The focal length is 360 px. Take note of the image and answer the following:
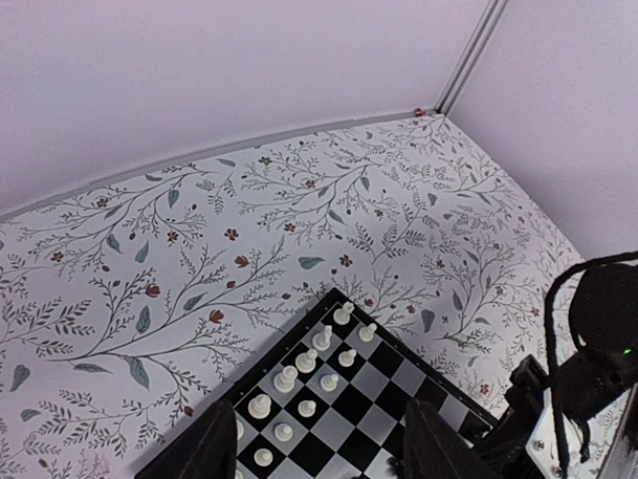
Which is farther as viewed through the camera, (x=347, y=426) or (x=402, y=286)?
(x=402, y=286)

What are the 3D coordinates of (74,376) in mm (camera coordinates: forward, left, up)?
(269, 232, -131)

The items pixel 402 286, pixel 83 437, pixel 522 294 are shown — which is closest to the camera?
pixel 83 437

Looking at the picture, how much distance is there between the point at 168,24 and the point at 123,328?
33.5 centimetres

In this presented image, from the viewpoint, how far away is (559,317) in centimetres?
48.5

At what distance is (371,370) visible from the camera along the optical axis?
1.122 feet

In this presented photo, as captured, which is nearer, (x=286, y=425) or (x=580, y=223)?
(x=286, y=425)

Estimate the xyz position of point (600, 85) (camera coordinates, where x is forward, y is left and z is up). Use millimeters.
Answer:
(505, -553, 301)

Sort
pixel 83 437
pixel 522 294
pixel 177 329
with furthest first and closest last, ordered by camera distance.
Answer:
pixel 522 294 > pixel 177 329 > pixel 83 437

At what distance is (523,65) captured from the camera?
2.059ft

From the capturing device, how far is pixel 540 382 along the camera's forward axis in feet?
0.789

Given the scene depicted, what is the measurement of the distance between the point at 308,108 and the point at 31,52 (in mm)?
437

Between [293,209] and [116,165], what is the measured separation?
25.8 cm

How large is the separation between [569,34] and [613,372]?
0.665 meters

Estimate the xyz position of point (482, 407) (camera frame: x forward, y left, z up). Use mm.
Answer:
(361, -193, -198)

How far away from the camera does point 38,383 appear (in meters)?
0.250

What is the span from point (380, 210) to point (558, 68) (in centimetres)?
51.2

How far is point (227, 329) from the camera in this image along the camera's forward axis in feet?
1.139

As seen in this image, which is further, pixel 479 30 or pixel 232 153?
pixel 479 30

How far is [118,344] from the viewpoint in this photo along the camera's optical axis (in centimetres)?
30.3

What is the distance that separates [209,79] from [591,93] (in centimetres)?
70.0

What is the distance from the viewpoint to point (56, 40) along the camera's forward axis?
26.0 centimetres

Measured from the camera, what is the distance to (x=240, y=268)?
1.292 feet
